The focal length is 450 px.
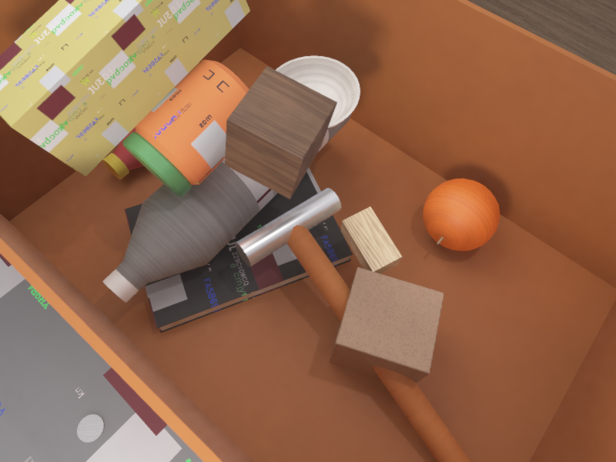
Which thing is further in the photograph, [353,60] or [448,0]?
[353,60]

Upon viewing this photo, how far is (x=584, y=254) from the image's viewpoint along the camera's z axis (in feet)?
1.648

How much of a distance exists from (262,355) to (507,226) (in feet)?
1.067

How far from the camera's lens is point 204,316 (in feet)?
1.572

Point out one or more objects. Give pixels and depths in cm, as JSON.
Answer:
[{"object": "jar", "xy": [188, 127], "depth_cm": 36.9}, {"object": "block", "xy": [370, 242], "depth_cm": 42.8}, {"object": "hammer", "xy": [338, 299], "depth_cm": 41.9}, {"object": "box", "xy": [388, 326], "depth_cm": 39.5}]

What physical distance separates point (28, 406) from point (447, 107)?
0.523 metres

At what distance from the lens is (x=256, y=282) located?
18.88 inches

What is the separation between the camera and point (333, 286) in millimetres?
421

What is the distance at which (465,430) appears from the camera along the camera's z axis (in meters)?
0.434

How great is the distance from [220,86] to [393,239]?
265 mm

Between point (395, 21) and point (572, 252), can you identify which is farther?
point (572, 252)

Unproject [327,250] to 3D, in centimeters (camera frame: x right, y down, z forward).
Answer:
(2.2, 2.2, 49.9)

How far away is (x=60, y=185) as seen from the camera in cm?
55.0

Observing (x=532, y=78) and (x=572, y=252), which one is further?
(x=572, y=252)

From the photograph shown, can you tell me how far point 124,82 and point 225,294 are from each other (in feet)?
0.749

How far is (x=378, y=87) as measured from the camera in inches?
21.05

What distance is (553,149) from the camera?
0.436 m

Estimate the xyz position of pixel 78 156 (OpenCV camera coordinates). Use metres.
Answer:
(-0.181, -0.059, 0.355)
